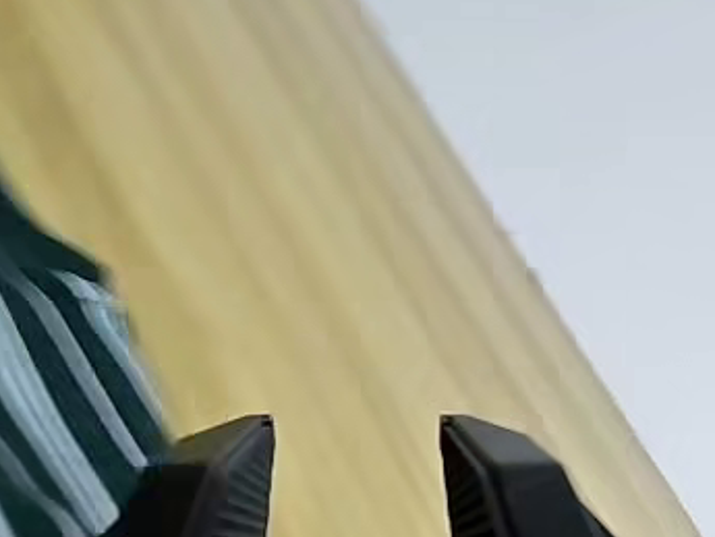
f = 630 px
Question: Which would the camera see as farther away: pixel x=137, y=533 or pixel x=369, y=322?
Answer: pixel x=369, y=322

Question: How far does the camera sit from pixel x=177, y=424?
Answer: roughly 8.8 inches

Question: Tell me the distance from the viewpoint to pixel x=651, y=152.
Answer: roughly 24.8 inches

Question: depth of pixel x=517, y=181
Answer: roughly 27.8 inches

